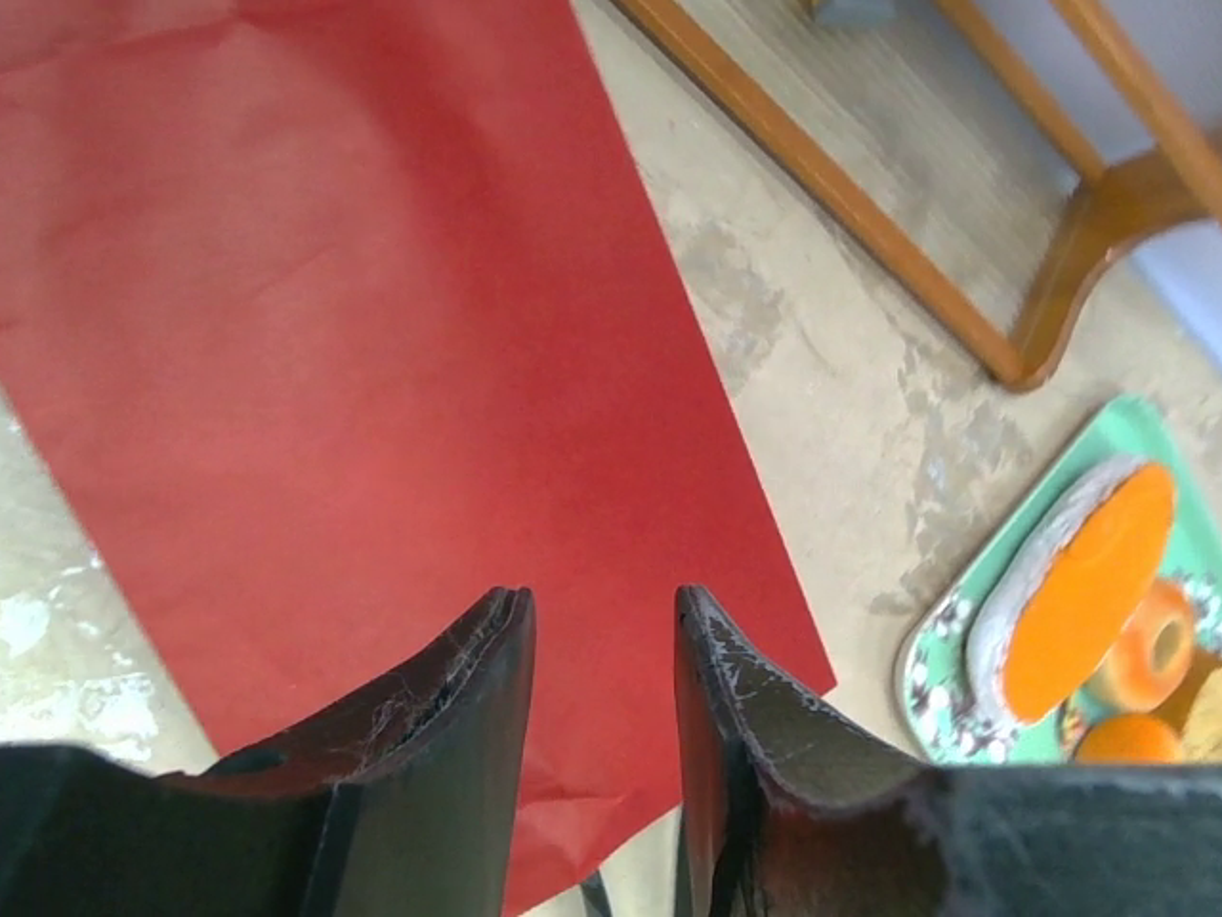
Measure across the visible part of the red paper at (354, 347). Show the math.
True span ≈ 23.1 cm
Endpoints: (78, 513), (637, 178)
Span in the image = √((637 - 78)² + (513 - 178)²) = 652 px
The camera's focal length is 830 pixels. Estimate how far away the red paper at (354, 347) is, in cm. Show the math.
Distance from the camera = focal length · true span / span in the image = 830 · 23.1 / 652 = 29.4 cm
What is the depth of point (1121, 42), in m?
0.355
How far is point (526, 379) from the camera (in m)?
0.314
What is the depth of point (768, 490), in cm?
44.7
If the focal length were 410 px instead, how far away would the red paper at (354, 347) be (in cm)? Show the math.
Distance from the camera = focal length · true span / span in the image = 410 · 23.1 / 652 = 14.5 cm
